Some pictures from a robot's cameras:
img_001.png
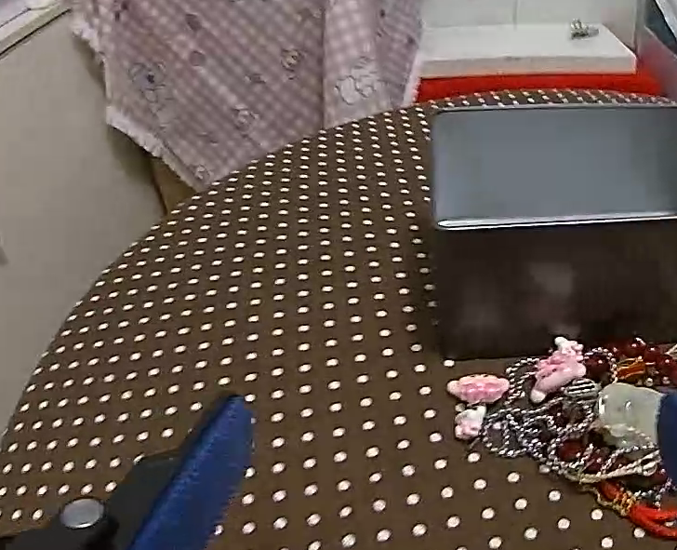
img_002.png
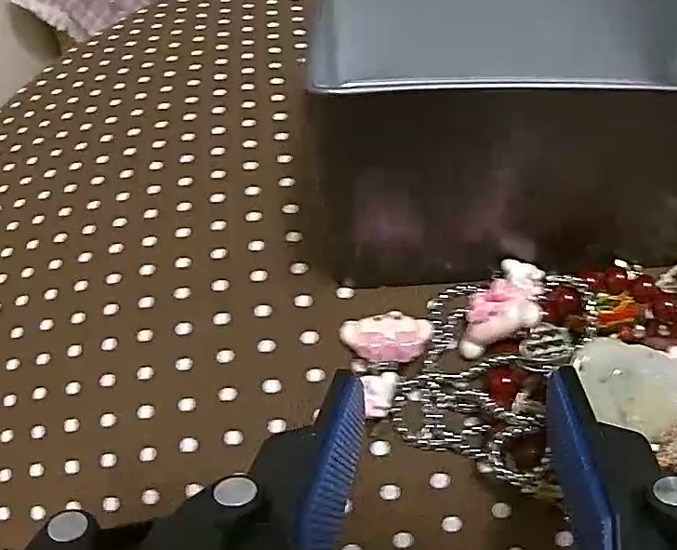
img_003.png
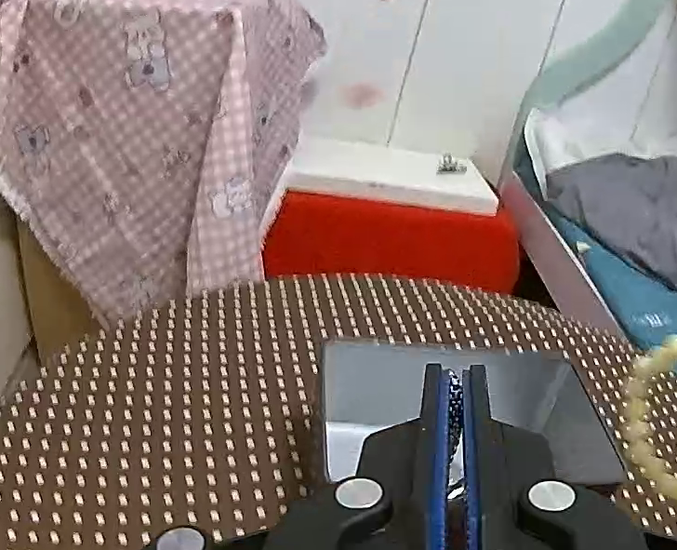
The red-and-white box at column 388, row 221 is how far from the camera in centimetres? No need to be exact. 143
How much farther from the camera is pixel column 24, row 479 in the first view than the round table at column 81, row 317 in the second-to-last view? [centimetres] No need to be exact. 5
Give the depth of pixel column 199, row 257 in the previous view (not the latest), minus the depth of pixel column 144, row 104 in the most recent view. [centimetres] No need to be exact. -71
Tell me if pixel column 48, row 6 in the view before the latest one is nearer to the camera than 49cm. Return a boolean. false
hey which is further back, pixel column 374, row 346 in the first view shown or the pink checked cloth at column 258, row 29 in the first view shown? pink checked cloth at column 258, row 29 in the first view shown
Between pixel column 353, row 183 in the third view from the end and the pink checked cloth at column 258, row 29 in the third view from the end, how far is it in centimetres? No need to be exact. 66
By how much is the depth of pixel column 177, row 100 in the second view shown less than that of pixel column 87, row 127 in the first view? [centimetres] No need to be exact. 70
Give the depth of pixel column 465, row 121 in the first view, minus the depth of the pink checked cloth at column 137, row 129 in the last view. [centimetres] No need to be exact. -64
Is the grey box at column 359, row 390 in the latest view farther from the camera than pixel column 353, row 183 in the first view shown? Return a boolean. false
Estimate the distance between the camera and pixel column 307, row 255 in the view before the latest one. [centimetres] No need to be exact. 17
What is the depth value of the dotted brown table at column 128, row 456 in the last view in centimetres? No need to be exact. 29
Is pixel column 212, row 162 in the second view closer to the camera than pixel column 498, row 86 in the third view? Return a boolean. true
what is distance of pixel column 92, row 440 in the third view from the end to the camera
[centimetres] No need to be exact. 23
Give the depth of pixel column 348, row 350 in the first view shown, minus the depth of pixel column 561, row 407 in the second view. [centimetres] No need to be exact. 14
